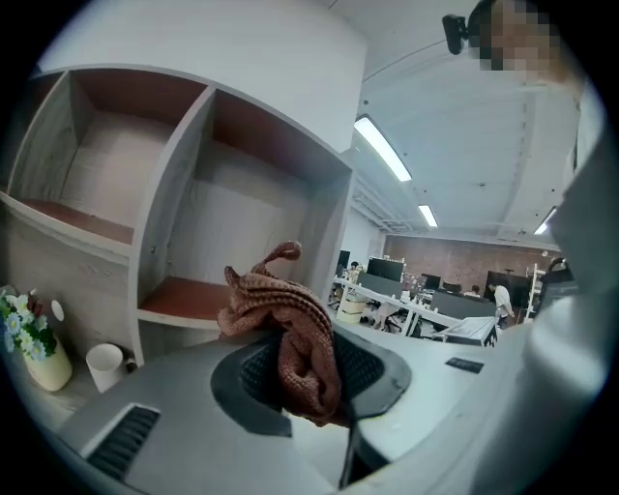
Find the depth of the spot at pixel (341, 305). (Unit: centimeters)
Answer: 259.6 cm, roughly.
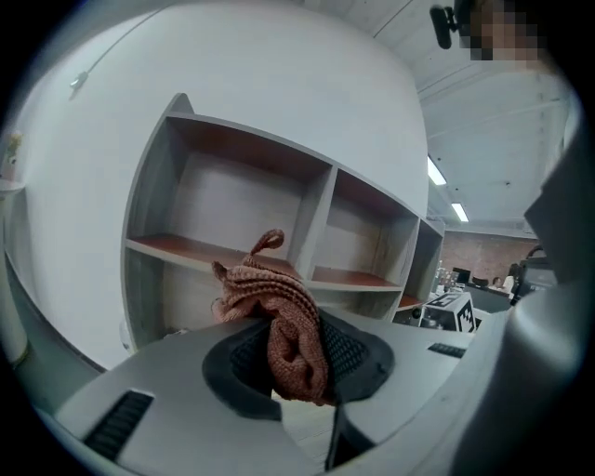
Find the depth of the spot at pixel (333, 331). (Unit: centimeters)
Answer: 8.2 cm, roughly.
